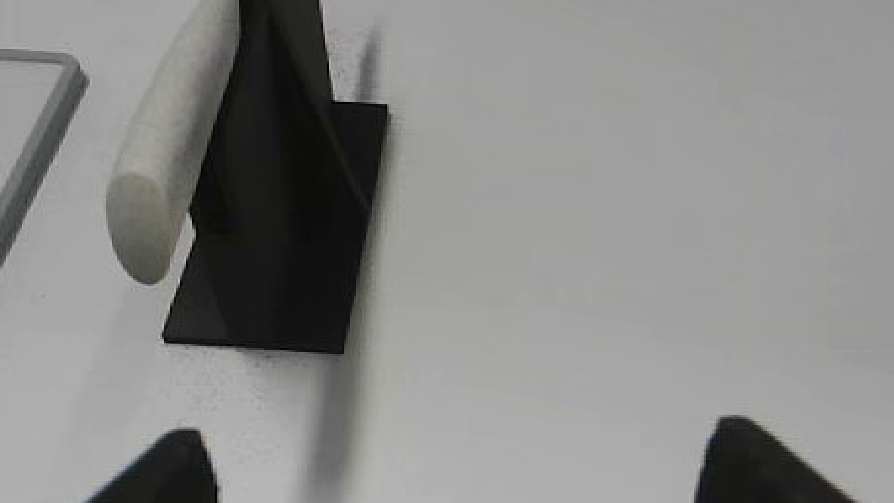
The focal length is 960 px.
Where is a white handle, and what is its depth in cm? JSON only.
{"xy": [169, 132], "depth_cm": 28.2}
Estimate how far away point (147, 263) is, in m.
0.28
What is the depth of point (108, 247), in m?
0.45
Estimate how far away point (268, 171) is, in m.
0.38
